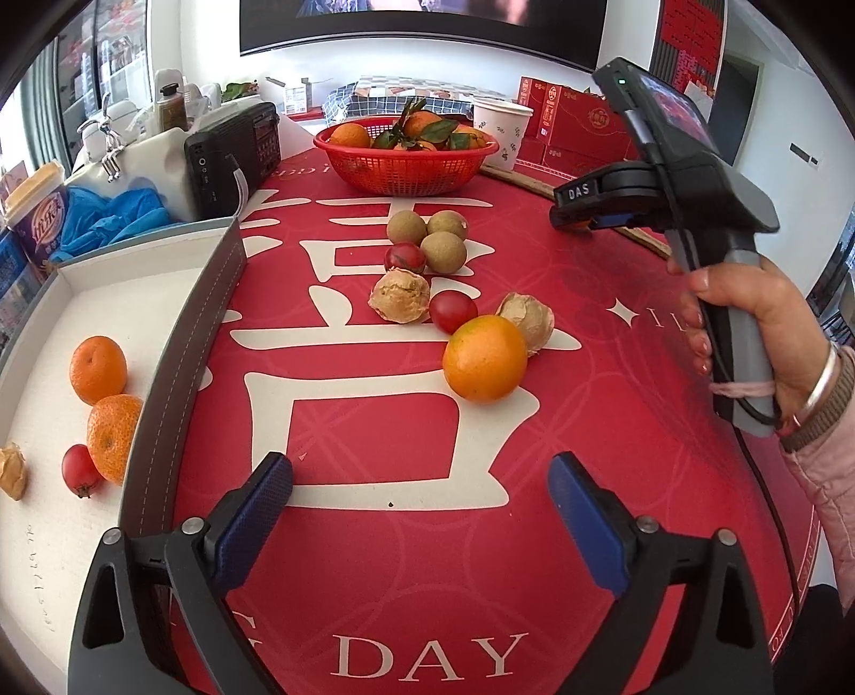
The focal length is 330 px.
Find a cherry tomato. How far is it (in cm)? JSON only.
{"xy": [452, 307], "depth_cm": 14.8}
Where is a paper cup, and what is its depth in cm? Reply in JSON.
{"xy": [500, 119], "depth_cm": 27.3}
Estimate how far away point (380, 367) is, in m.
0.147
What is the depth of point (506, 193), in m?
0.280
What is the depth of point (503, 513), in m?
0.110
